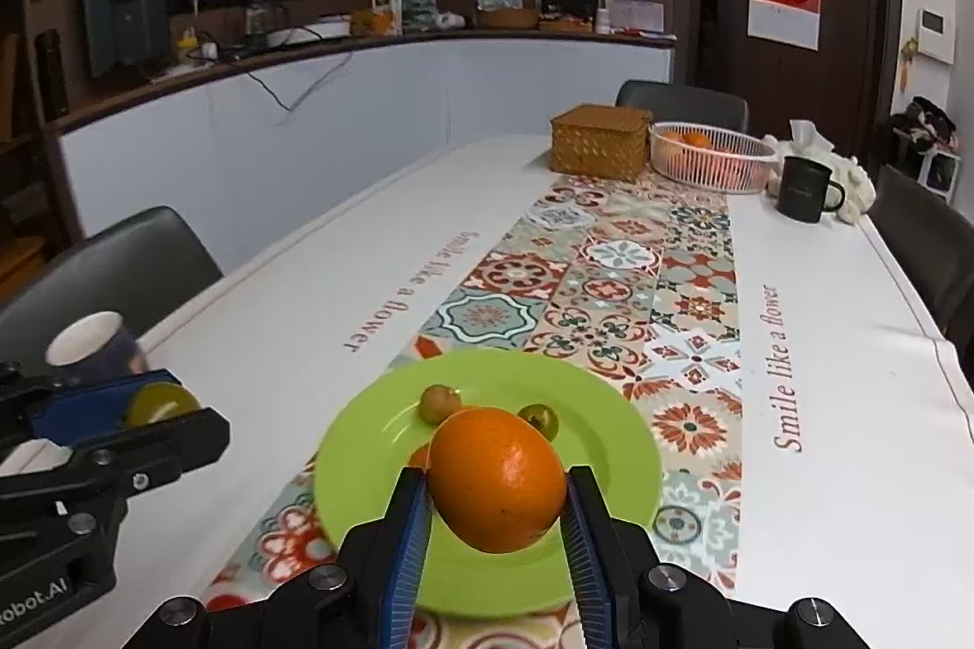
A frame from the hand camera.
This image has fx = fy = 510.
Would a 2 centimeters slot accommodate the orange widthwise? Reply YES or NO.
NO
